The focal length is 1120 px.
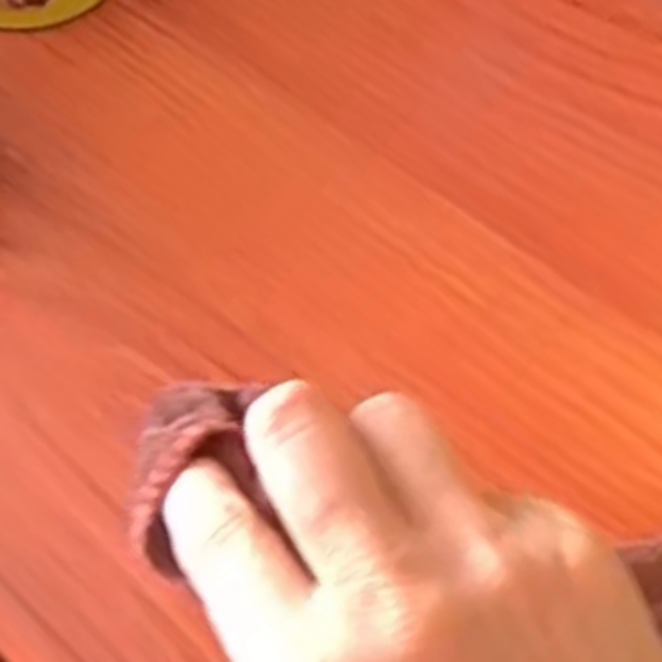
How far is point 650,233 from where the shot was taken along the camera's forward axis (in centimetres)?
37.2

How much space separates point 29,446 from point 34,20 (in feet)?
0.546

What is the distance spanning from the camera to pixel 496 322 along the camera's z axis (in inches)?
13.92

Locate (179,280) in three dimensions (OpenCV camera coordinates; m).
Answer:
(-0.048, -0.016, 0.352)

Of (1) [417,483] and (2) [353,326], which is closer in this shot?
(1) [417,483]

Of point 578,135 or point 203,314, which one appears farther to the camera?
point 578,135

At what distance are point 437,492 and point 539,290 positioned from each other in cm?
14.5

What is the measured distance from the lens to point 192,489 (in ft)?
0.842

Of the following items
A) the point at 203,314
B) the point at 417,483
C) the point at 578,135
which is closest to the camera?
the point at 417,483

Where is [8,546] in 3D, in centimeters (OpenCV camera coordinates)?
(-9.1, 6.0, 31.7)

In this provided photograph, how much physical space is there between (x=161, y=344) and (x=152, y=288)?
20mm

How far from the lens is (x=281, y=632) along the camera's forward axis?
221 millimetres

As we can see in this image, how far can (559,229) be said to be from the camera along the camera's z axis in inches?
14.68

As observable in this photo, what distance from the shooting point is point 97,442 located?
321mm

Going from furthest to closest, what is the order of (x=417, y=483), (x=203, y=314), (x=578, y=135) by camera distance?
(x=578, y=135), (x=203, y=314), (x=417, y=483)

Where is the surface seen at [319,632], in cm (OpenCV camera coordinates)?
(-0.3, 5.5, 21.7)

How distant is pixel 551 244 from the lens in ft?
1.212

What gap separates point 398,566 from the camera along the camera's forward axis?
0.215m

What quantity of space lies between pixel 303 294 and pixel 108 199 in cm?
7.3

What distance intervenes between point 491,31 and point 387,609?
0.863ft

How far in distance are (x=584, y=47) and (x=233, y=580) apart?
0.852 ft

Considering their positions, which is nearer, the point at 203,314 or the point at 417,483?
the point at 417,483

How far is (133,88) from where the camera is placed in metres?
0.387
